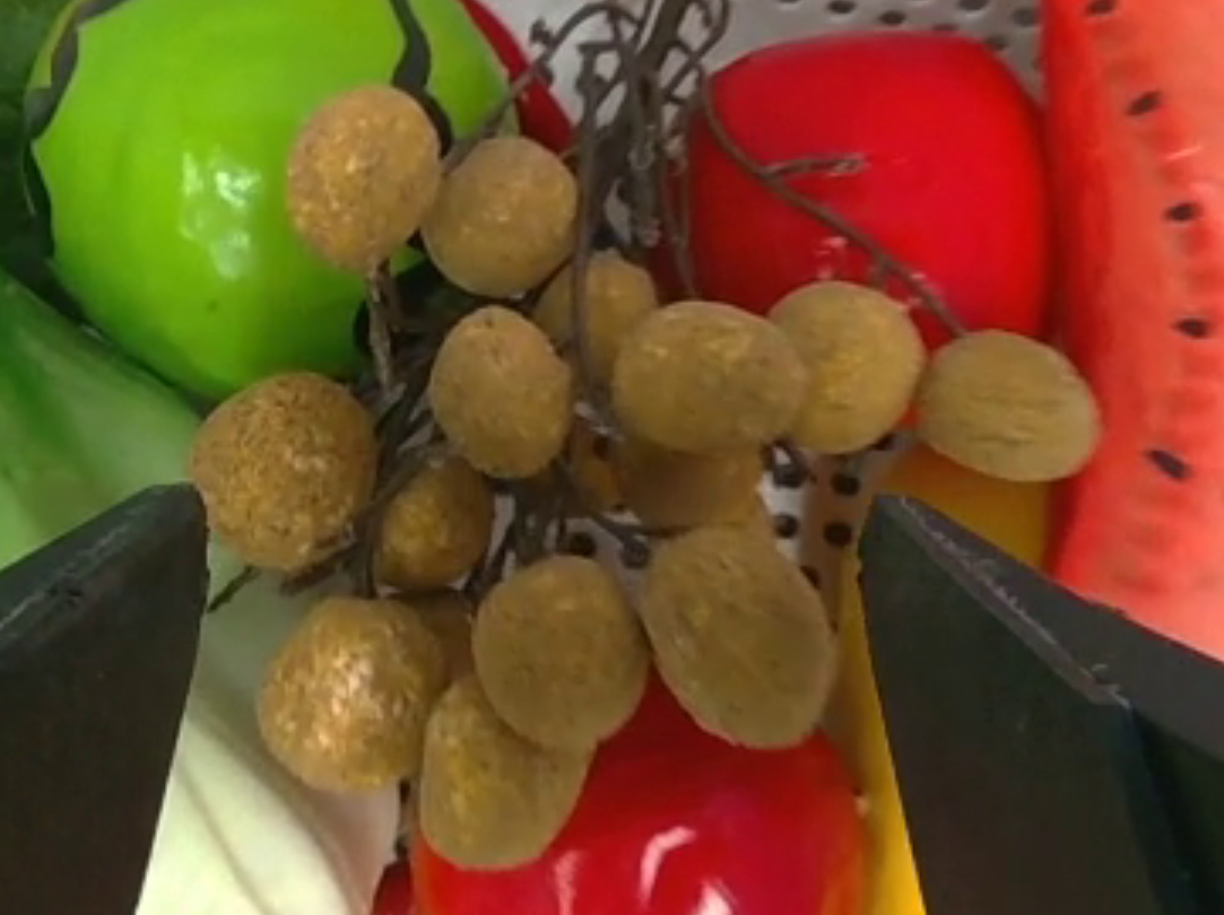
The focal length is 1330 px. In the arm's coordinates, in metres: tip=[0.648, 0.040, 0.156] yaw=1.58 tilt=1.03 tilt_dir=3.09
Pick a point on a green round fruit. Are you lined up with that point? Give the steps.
Green round fruit: at (181, 79)
Where the gripper would land, going straight down: (503, 537)
Offset right in the image ~ -0.046 m
Offset up in the image ~ 0.064 m
Image right, in the arm's axes = (cos(yaw), sin(yaw)) = (cos(1.58), sin(1.58)) = (-0.009, 1.000)
Image up, in the arm's axes = (-sin(yaw), cos(yaw)) = (-1.000, -0.009)
Move = offset right * image right + offset up * image up = -0.046 * (-0.009, 1.000) + 0.064 * (-1.000, -0.009) = (-0.064, -0.047) m
Goal = tip + move = (0.648, 0.040) + (-0.064, -0.047) = (0.584, -0.007) m
Distance to move = sqrt((-0.064)**2 + (-0.047)**2) = 0.079 m
Lined up (within 0.02 m)? 0.079 >= 0.02, so no
